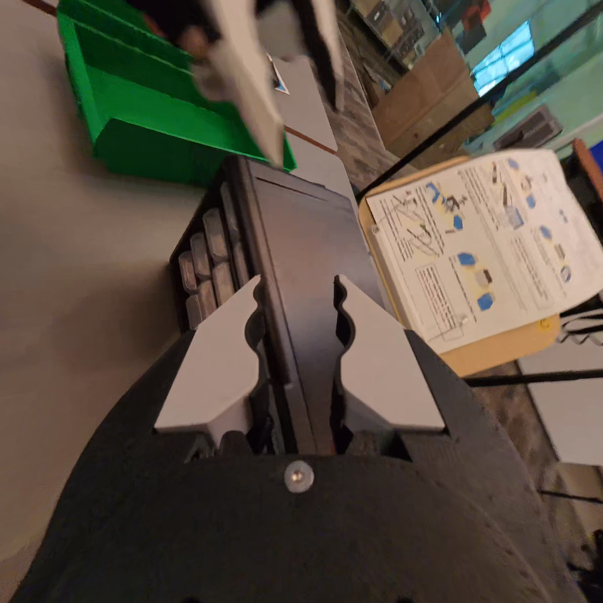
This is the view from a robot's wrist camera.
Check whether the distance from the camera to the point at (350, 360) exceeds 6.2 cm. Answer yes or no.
Yes.
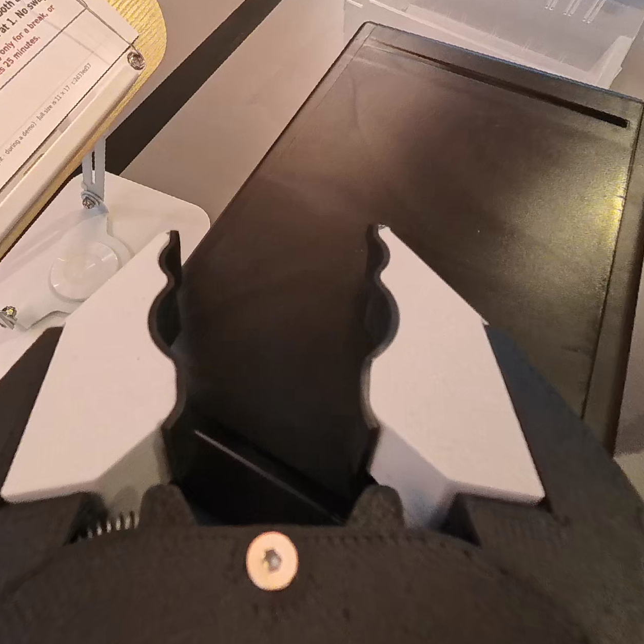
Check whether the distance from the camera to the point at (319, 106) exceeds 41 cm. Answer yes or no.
No.
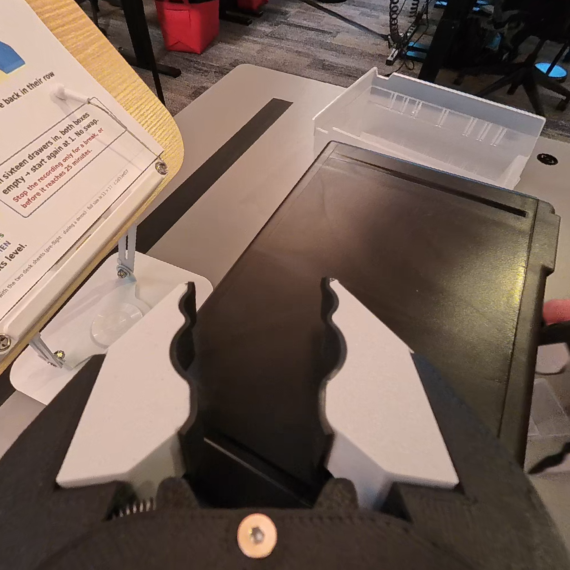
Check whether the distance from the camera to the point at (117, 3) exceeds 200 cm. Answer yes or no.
Yes.
